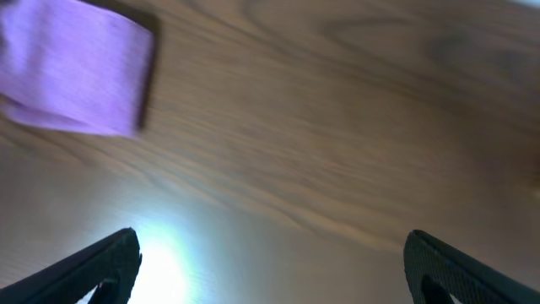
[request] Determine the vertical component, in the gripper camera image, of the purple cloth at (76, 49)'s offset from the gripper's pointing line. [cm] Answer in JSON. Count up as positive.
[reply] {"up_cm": 4.8}
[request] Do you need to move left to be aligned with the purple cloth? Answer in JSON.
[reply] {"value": true}
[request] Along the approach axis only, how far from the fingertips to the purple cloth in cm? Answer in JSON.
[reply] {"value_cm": 25.5}
